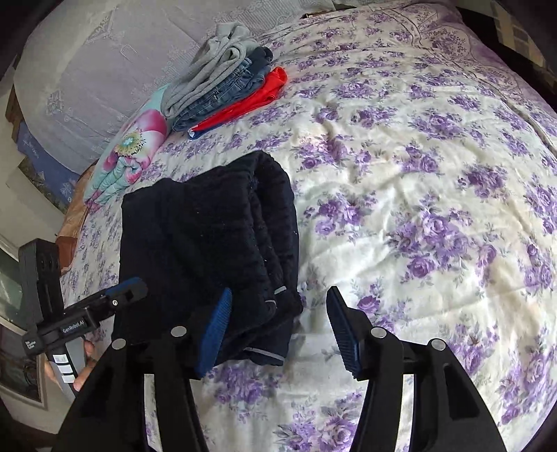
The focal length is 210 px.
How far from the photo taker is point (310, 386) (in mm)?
119

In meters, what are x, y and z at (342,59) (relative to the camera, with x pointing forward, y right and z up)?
(0.351, 0.143, 0.406)

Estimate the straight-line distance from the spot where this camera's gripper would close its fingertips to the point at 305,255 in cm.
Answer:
5.3

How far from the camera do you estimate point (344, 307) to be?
0.094 meters

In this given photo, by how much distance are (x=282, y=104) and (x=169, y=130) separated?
1.313ft

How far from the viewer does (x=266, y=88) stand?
0.358 m

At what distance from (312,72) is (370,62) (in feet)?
0.436

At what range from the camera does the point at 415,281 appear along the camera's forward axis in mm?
129

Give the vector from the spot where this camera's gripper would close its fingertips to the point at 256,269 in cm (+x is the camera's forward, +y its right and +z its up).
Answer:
(0.2, -1.6, 1.6)

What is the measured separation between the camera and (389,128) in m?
0.208

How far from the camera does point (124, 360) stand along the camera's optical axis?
0.052m

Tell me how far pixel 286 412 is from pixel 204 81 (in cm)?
51.4

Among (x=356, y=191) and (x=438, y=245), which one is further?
(x=356, y=191)

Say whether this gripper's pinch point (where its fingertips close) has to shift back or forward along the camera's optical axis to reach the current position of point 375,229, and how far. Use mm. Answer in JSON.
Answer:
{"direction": "forward", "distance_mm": 33}

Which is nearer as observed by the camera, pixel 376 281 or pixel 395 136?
pixel 376 281

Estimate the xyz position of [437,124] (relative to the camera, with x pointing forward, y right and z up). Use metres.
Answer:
(0.181, 0.190, 0.136)

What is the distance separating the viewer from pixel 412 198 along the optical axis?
6.28 inches

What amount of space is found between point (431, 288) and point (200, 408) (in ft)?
0.690

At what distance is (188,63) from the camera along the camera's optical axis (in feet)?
1.746

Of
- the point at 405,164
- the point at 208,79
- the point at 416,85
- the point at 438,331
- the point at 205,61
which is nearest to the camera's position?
the point at 438,331

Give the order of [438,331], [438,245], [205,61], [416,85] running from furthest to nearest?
[205,61] → [416,85] → [438,245] → [438,331]

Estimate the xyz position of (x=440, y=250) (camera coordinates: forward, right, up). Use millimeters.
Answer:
(129, 121, -11)

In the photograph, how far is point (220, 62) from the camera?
0.302 meters

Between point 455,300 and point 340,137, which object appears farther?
point 340,137

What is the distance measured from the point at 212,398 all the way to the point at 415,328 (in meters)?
0.166

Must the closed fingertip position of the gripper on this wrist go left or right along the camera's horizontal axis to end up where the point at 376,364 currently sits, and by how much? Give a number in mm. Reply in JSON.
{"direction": "right", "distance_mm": 33}
